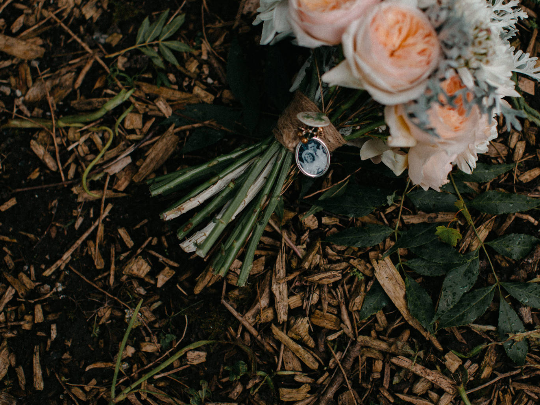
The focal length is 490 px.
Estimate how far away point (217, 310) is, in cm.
50.6
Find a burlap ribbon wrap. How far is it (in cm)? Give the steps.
Pixel: (294, 125)
Edge pixels: (280, 116), (345, 143)
Span in pixels = √((345 - 280)² + (143 - 116)²) = 70 px
Real span ≈ 6.2 cm
Depth = focal length × real span / span in pixels = 490 × 6.2 / 70 = 43.4 cm
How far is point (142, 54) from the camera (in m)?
0.533
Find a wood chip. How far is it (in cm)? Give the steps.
Pixel: (398, 294)
Edge pixels: (375, 260), (438, 350)
Span in pixels = √((438 - 375)² + (350 - 260)²) = 110 px
Real span ≈ 11.1 cm
Depth = focal length × real span / span in pixels = 490 × 11.1 / 110 = 49.4 cm
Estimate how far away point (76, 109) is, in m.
0.524
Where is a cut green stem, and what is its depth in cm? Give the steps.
Pixel: (262, 223)
Edge pixels: (238, 285), (289, 153)
Span in pixels = √((289 - 238)² + (285 - 153)²) = 142 px
Real span ≈ 13.1 cm
Depth = focal length × real span / span in pixels = 490 × 13.1 / 142 = 45.2 cm
